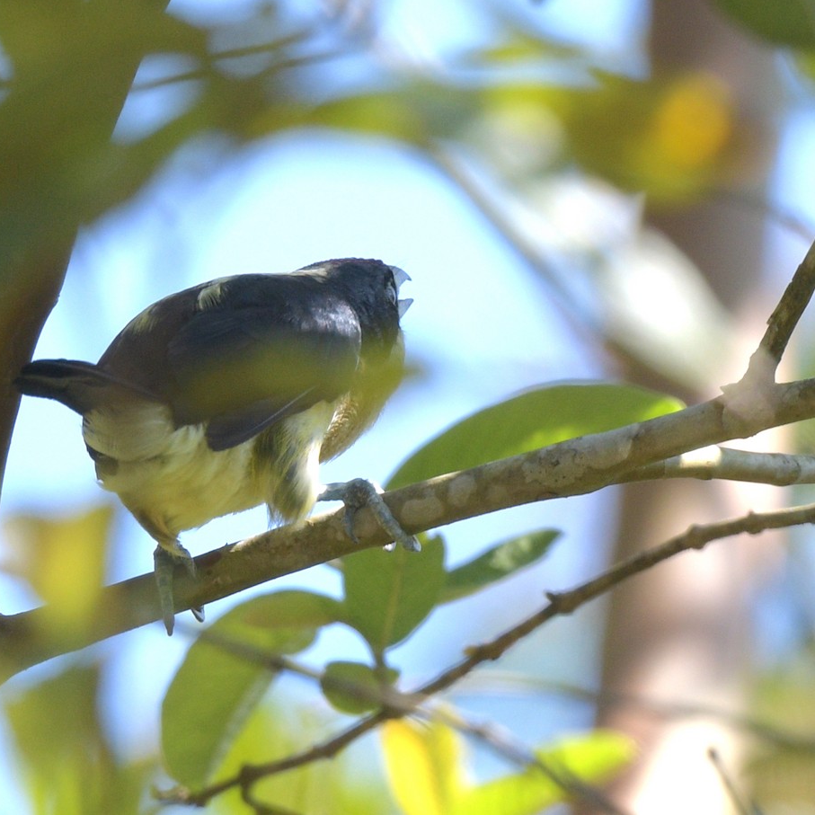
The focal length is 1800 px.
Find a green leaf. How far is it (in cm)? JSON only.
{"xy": [531, 425], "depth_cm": 45.3}
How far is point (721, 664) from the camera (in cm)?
65.8
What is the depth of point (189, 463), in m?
0.528
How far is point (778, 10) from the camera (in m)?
0.321
